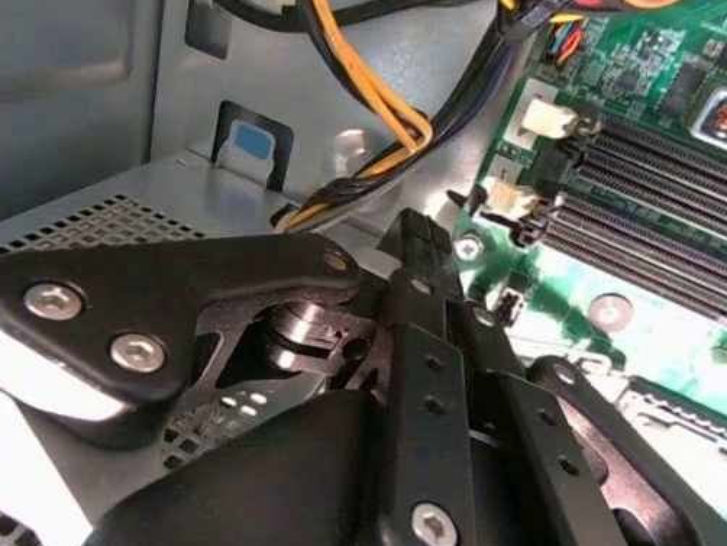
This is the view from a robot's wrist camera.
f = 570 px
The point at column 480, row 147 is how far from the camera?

6.3 in

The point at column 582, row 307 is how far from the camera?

6.2 in

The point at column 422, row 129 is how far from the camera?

4.7 in

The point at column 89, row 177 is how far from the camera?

7.2 in

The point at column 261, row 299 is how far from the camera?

3.8 in

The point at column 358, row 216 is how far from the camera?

7.1 in

